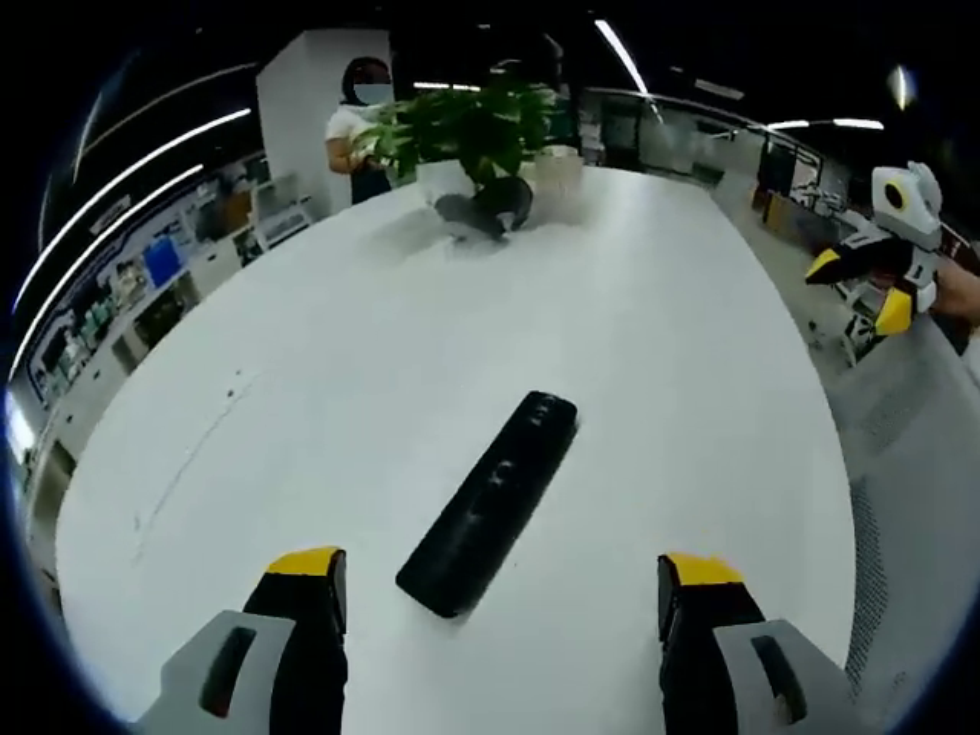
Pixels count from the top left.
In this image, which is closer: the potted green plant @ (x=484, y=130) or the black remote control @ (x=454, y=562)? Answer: the black remote control
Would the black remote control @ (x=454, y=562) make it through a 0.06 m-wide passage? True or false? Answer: true
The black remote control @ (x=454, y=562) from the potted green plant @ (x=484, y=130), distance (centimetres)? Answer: ~55.0 cm
